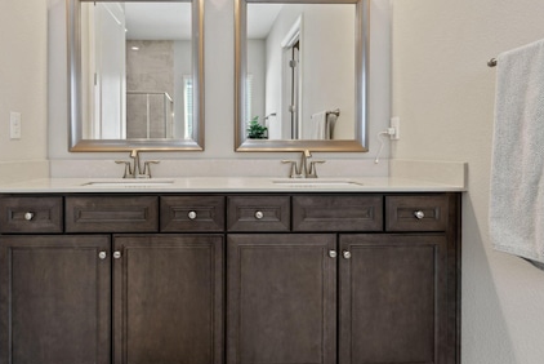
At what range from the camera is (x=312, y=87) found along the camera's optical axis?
2240 millimetres

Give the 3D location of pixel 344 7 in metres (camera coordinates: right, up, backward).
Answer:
(0.38, 0.92, -2.26)

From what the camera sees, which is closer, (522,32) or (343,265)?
(522,32)

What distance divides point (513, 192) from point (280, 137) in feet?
3.71

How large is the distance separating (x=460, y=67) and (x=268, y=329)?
49.8 inches

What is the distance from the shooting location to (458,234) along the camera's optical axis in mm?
1798

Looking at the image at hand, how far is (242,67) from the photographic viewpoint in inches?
85.7

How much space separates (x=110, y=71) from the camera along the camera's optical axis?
6.90ft

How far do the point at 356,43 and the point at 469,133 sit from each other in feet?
2.76

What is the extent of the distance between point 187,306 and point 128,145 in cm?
92

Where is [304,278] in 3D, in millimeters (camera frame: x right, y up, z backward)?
(119, -370, -1722)

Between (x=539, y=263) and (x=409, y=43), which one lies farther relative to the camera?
(x=409, y=43)

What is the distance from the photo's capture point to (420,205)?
5.83 feet

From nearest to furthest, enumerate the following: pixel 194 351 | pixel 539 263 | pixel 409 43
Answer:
pixel 539 263 < pixel 194 351 < pixel 409 43

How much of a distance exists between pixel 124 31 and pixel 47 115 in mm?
590

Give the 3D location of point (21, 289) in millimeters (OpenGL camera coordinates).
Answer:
(-955, -411, -1545)

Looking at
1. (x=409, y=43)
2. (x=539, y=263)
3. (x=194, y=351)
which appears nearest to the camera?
(x=539, y=263)

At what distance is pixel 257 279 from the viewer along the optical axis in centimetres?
170

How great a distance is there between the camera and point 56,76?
2.05 metres

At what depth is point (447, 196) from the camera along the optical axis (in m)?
1.79

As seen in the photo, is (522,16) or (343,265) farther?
(343,265)

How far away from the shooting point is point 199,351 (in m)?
1.68

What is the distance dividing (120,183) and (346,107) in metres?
1.22
